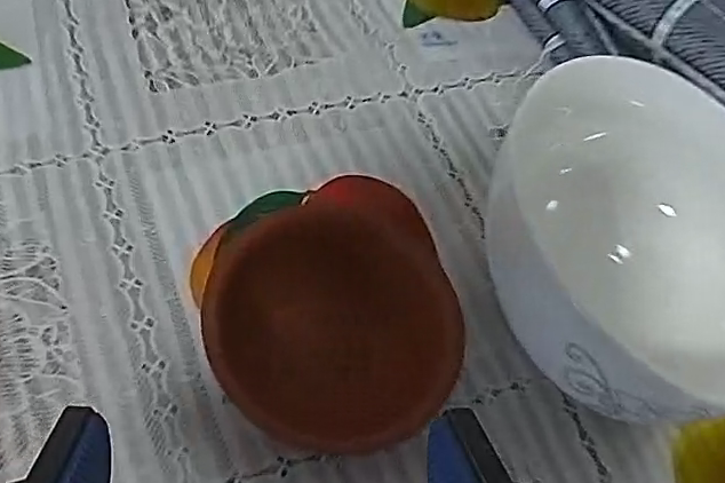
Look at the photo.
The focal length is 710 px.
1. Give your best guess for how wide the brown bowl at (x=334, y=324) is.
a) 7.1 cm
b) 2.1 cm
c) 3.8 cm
a)
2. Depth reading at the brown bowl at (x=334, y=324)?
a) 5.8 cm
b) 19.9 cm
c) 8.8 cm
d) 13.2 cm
b)
